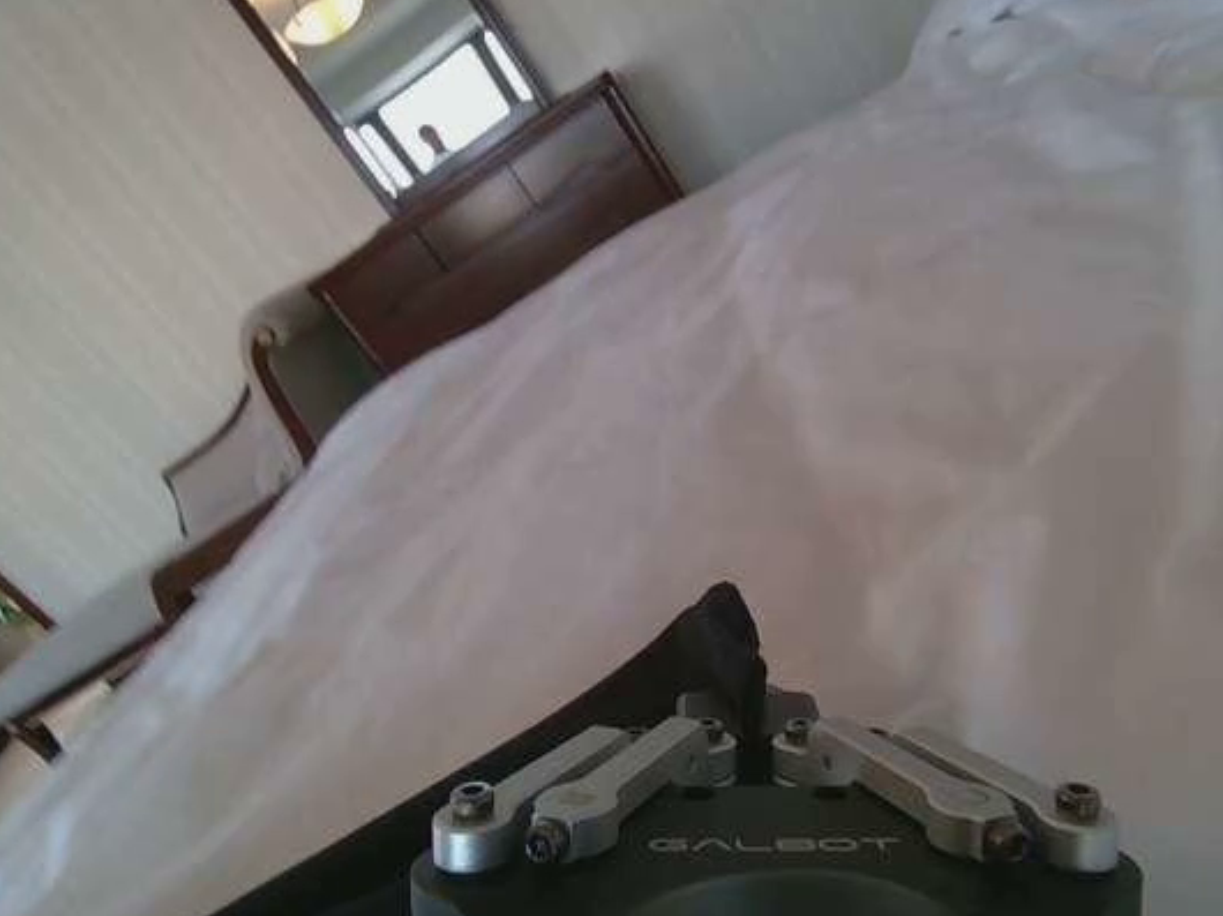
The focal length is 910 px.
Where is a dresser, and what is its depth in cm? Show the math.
Pixel: (582, 171)
Opposite edges: (345, 325), (646, 131)
Size in pixels = √((646 - 345)² + (325 - 131)²) = 358 px
Actual size ≈ 111.1 cm
Distance from the camera = focal length · actual size / size in pixels = 910 · 111.1 / 358 = 282.4 cm
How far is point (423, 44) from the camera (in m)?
2.910
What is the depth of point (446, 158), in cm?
304.9
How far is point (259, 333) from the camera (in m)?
2.593
